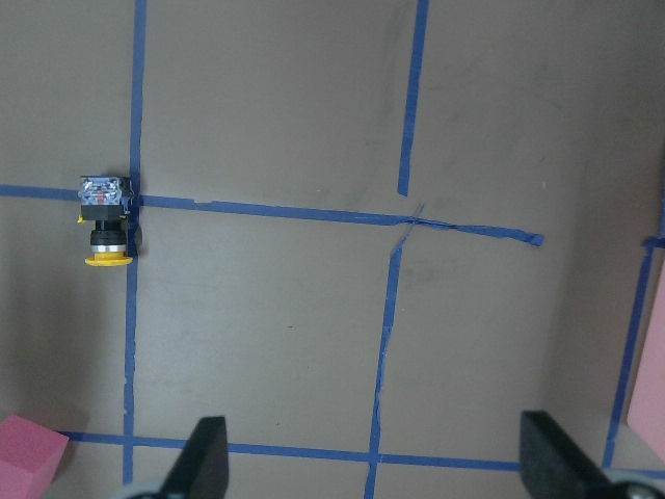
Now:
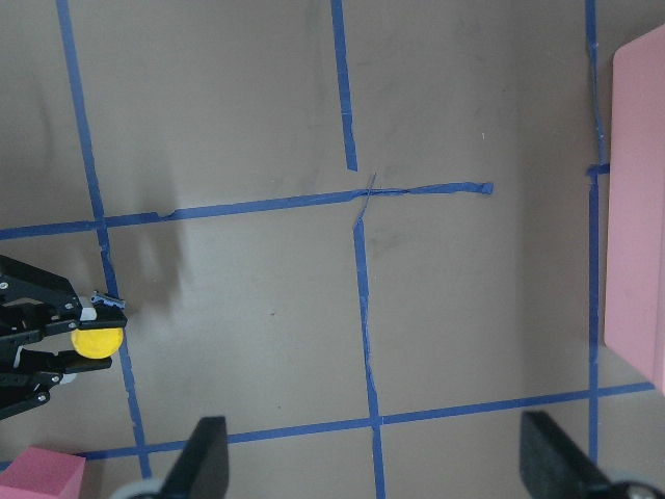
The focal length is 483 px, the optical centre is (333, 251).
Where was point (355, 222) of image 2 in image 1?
[394, 249]
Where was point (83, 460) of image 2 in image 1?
[66, 439]
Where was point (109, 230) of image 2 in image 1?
[141, 208]
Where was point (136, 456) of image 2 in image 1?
[121, 446]
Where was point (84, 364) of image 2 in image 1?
moved
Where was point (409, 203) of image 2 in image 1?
[454, 239]
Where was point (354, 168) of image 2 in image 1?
[404, 194]
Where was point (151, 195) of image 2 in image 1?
[191, 182]
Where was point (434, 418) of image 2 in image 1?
[436, 466]
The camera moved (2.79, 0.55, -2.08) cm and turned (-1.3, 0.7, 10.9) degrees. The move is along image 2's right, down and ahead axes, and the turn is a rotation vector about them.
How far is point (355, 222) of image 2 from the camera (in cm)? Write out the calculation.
Match in image 1: (394, 249)
Lens distortion: small
With the camera's turn undone = (394, 249) rotated by (1.3, -0.7, -10.9) degrees = (386, 227)
Shift in x = 386 - 355 = 31 px
Pixels from centre = 386 - 333 = 53 px
Depth = (focal length × move right - pixels from centre × move ahead) / shift = (483 × 2.79 - 53 × (-2.08)) / 31 = (1347.57 - (-110.24)) / 31 = 1457.81 / 31 = 47.0 cm
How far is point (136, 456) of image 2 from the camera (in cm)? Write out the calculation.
Match in image 1: (121, 446)
Lens distortion: small
With the camera's turn undone = (121, 446) rotated by (1.3, -0.7, -10.9) degrees = (156, 471)
Shift in x = 156 - 136 = 20 px
Pixels from centre = 156 - 333 = -177 px
Depth = (focal length × move right - pixels from centre × move ahead) / shift = (483 × 2.79 - (-177) × (-2.08)) / 20 = (1347.57 - 368.16) / 20 = 979.41 / 20 = 49.0 cm
